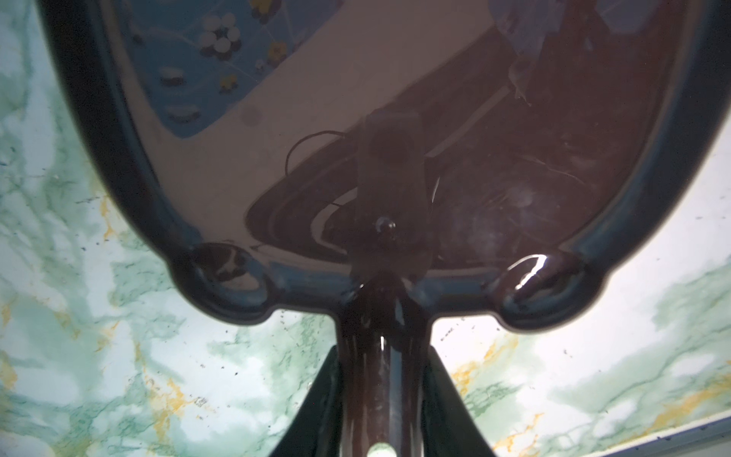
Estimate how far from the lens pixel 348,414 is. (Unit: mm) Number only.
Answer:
63
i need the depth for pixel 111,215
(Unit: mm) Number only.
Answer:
113
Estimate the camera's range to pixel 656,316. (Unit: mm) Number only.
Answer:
112
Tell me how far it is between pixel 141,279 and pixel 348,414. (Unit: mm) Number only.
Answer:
127
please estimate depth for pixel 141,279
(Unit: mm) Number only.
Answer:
125
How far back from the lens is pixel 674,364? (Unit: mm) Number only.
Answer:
120
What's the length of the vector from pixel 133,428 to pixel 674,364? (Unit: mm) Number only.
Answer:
312
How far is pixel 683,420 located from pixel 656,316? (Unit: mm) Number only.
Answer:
72
